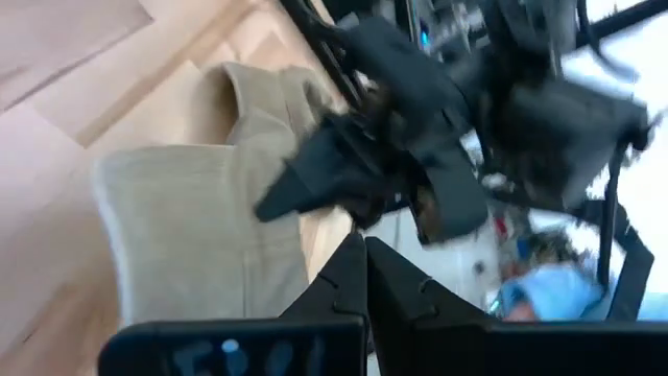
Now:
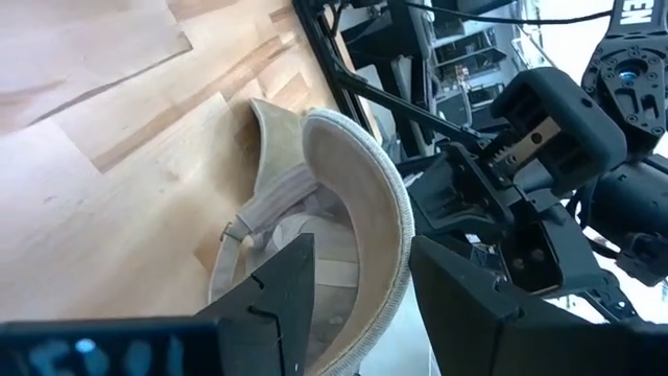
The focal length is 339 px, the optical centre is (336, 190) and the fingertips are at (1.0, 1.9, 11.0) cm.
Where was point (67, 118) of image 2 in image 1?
[39, 101]
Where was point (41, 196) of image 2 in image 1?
[31, 175]
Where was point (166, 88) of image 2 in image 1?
[133, 62]
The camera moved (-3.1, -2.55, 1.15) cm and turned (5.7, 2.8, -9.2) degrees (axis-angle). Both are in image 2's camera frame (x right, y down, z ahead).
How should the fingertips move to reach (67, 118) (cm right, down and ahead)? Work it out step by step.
Match in image 1: (39, 101)
Lens distortion: small
With the camera's turn undone = (39, 101) rotated by (-5.7, -2.8, 9.2) degrees = (34, 85)
Parallax in x = 34 - 67 = -33 px
Pixels from centre = 34 - 336 = -302 px
Depth = (focal length · move right - pixels from centre · move ahead) / parallax = (339 · (-3.1) - (-302) · 1.15) / (-33) = (-1050.9 - (-347.3)) / (-33) = -703.6 / (-33) = 21.3 cm
Right of the camera ≈ -17.2 cm
Down from the camera ≈ -4.6 cm
Offset = (right, down, depth) - fingertips = (-17.2, -4.6, 21.3) - (1.0, 1.9, 11.0) = (-18.2, -6.5, 10.3) cm
Between the fingers? no
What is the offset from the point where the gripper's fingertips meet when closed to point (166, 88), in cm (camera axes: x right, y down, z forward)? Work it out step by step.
Match in image 1: (133, 62)
Lens distortion: small
With the camera's turn undone = (133, 62) rotated by (-5.7, -2.8, 9.2) degrees = (138, 65)
Parallax in x = 138 - 166 = -28 px
Pixels from centre = 138 - 336 = -198 px
Depth = (focal length · move right - pixels from centre · move ahead) / parallax = (339 · (-3.1) - (-198) · 1.15) / (-28) = (-1050.9 - (-227.7)) / (-28) = -823.2 / (-28) = 29.4 cm
Right of the camera ≈ -14.9 cm
Down from the camera ≈ -9.0 cm
Offset = (right, down, depth) - fingertips = (-14.9, -9.0, 29.4) - (1.0, 1.9, 11.0) = (-15.9, -10.9, 18.4) cm
Between the fingers? no
